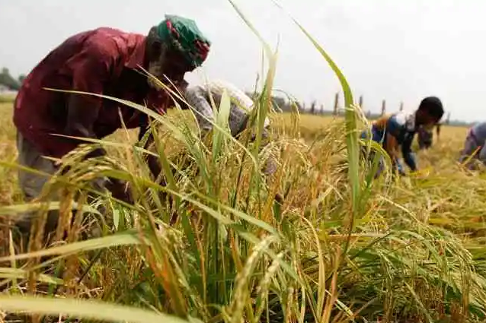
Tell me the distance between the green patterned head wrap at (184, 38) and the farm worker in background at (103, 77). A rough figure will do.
I'd say 1 ft.
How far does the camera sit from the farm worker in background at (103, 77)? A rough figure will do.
The depth is 6 ft.
